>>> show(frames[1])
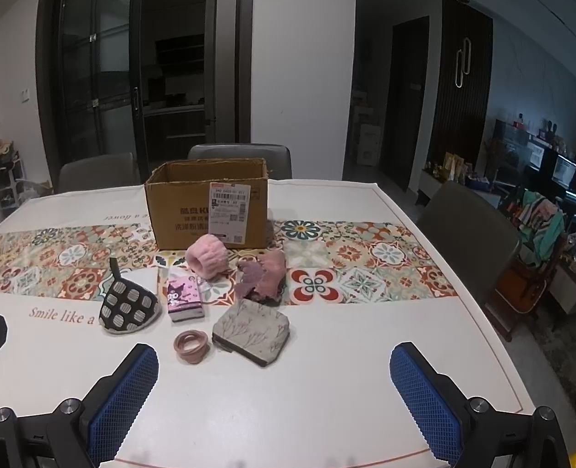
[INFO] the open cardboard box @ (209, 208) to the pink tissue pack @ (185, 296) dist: 7 inches
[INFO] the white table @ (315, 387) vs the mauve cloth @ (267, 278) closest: the white table
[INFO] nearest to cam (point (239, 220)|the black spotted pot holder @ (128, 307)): the black spotted pot holder @ (128, 307)
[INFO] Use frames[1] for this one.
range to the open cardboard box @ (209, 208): 20 inches
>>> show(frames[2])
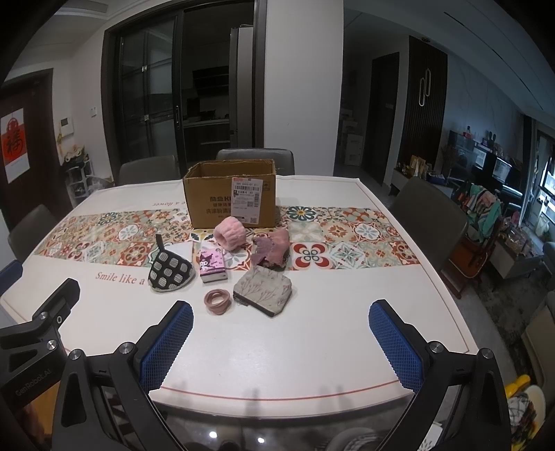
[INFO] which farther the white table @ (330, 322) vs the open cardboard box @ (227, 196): the open cardboard box
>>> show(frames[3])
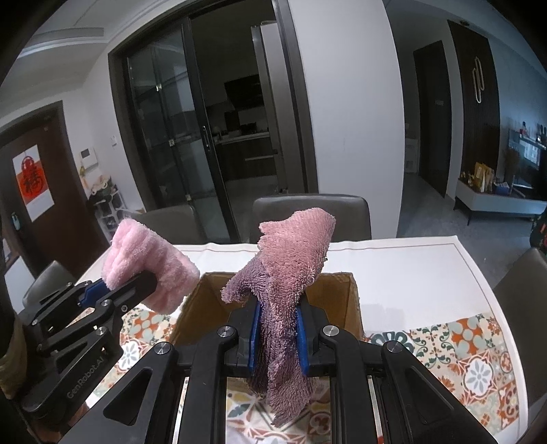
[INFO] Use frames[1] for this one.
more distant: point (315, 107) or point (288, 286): point (315, 107)
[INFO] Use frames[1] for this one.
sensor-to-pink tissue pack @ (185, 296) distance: 16 inches
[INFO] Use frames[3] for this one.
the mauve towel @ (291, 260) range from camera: 4 inches
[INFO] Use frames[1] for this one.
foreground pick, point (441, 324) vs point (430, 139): point (441, 324)
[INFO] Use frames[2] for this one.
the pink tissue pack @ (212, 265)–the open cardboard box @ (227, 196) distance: 7 inches
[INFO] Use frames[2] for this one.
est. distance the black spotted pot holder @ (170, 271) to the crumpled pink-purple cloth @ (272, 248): 8 inches
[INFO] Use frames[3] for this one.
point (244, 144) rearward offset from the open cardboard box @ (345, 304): 111 inches
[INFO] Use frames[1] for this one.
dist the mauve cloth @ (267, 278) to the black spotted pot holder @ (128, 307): 9 inches
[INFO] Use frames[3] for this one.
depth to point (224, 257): 24 inches
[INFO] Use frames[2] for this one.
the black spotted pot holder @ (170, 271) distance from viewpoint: 15 inches
